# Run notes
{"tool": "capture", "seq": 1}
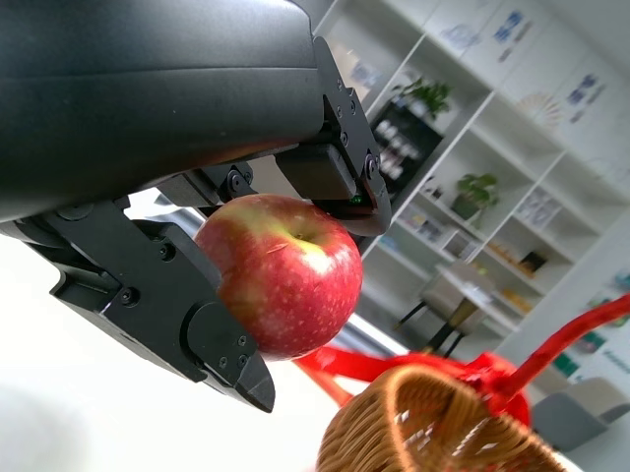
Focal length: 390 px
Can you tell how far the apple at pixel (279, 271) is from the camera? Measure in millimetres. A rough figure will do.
It's roughly 137 mm from the lens.
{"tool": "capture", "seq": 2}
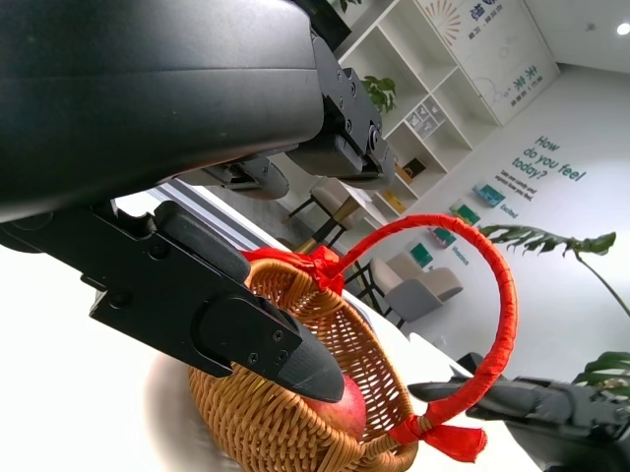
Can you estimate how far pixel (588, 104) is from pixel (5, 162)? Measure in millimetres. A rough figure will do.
About 4224 mm apart.
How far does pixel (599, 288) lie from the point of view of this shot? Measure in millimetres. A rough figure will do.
Approximately 2596 mm.
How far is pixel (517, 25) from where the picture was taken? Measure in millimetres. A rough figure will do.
Pixel (517, 25) sits about 3522 mm away.
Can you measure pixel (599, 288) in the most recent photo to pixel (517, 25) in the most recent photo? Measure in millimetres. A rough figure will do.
Best guess: 2464 mm.
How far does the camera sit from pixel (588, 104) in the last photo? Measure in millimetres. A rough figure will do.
Somewhere near 3356 mm.
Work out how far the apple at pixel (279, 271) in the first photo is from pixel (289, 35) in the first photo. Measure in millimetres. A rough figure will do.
I get 76 mm.
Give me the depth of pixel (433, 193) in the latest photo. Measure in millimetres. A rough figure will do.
Roughly 4219 mm from the viewpoint.
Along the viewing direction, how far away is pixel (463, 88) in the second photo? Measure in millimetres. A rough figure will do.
Pixel (463, 88) in the second photo sits about 3937 mm away.
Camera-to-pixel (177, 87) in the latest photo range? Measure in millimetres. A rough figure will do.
Maybe 61 mm.
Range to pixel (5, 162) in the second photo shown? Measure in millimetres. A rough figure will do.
It's 53 mm away.
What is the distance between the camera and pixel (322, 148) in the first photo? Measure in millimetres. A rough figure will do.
Its depth is about 131 mm.
